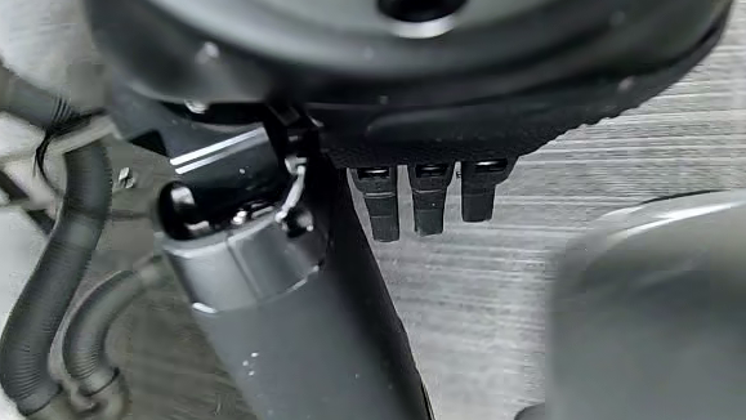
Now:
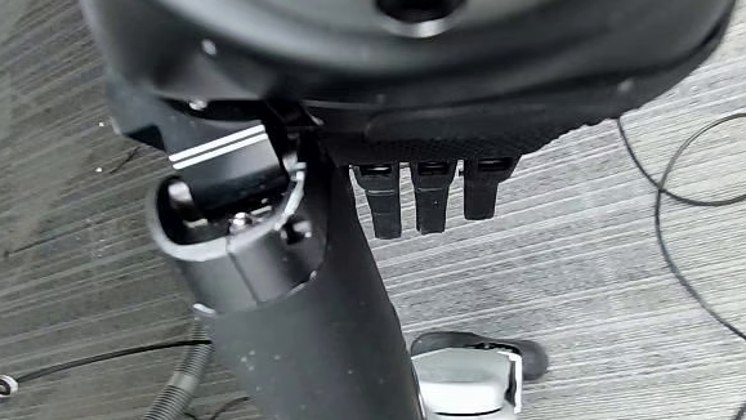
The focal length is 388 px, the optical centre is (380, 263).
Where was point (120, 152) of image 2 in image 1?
out of view
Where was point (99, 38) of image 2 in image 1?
on the gripper
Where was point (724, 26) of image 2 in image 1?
on the gripper
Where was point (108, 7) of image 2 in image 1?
on the gripper
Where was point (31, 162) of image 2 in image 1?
out of view
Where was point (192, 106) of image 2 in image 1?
on the gripper
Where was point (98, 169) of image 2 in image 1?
out of view
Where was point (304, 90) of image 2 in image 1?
on the gripper
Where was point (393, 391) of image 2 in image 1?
on the gripper
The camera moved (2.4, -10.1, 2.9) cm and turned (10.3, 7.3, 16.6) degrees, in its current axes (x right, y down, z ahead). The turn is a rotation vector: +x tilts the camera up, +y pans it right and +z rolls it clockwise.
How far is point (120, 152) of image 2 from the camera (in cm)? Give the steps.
Match in image 1: out of view, so can't triangulate
Depth by eye ≈ 80.4 cm
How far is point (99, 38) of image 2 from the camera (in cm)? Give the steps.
Match in image 1: it moves with the camera, so can't triangulate
Depth by eye ≈ 5.4 cm
